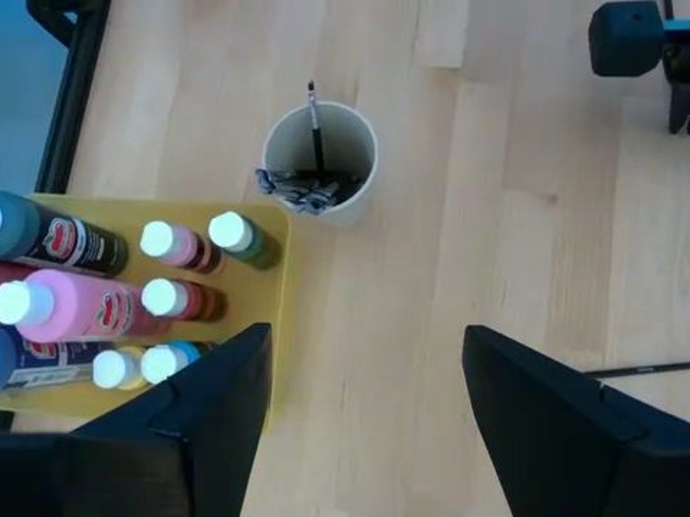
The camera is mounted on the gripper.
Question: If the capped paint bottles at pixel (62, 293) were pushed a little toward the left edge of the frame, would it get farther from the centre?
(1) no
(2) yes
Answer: (2)

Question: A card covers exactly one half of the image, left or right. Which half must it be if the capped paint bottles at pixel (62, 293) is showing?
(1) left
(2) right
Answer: (2)

